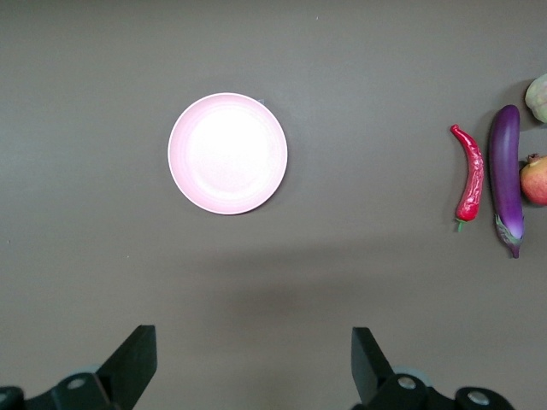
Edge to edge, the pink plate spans 20 cm.
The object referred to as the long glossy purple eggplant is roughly 23 cm long.
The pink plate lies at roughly 56 cm from the camera.
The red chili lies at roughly 55 cm from the camera.
